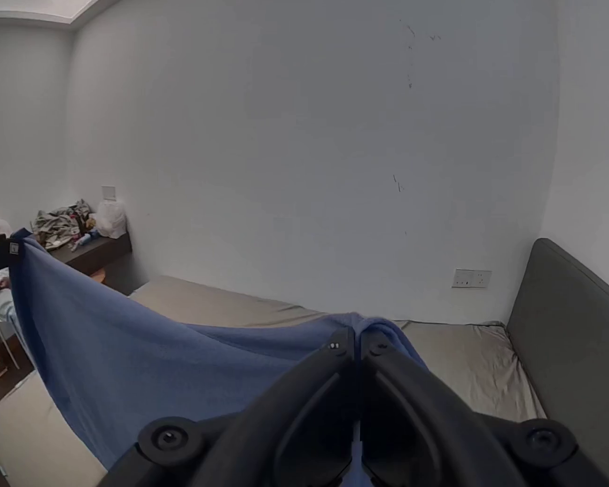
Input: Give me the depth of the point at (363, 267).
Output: ~1.157 m
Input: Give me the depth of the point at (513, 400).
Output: ~0.657 m
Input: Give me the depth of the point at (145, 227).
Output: ~1.515 m
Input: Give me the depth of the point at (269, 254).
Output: ~1.278 m
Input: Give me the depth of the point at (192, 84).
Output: ~1.099 m
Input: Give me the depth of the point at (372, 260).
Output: ~1.131 m
